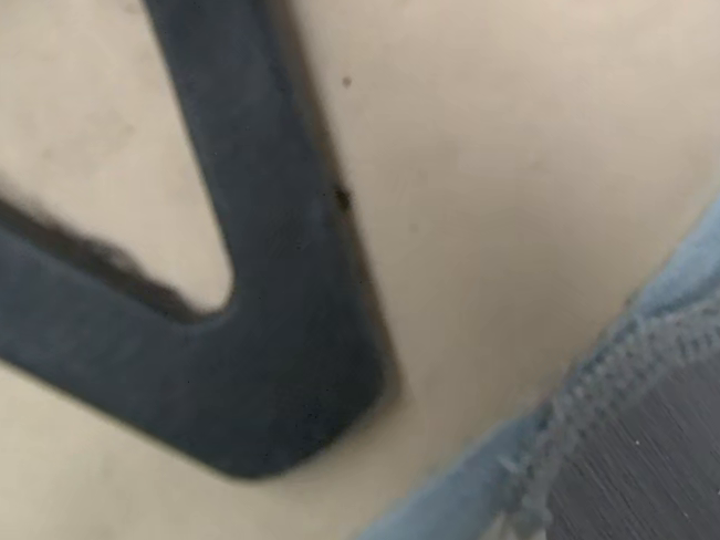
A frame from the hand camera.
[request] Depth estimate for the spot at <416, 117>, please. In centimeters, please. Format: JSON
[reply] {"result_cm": 6.8}
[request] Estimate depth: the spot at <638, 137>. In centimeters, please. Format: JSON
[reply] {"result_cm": 6.9}
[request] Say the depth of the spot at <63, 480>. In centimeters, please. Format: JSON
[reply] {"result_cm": 7.0}
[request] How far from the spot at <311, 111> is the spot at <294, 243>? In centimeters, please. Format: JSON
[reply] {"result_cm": 1.1}
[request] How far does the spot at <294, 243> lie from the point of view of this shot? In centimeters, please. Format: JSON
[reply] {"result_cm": 6.8}
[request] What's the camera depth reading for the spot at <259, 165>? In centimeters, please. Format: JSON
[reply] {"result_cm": 6.5}
